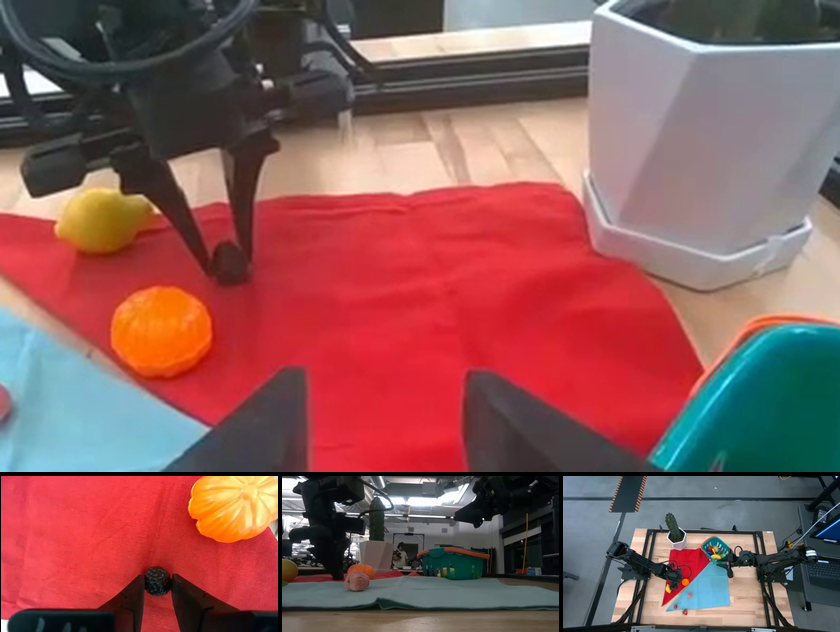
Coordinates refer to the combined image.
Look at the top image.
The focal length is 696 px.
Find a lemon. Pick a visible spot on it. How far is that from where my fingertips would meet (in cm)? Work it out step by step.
Where the fingertips would meet: pixel (385, 419), depth ≈ 10.9 cm
Lemon: pixel (103, 223), depth ≈ 44.7 cm
Forward = object depth - fingertip depth = 44.7 - 10.9 = 33.8 cm
Right of the fingertips ≈ -14.9 cm
Down from the fingertips ≈ -6.8 cm
Straight-line distance = √(forward² + right² + down²) = √(33.8² + (-14.9)² + (-6.8)²) = 37.6 cm
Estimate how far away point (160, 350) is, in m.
0.36
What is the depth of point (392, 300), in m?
0.40
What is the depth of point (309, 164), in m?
0.55
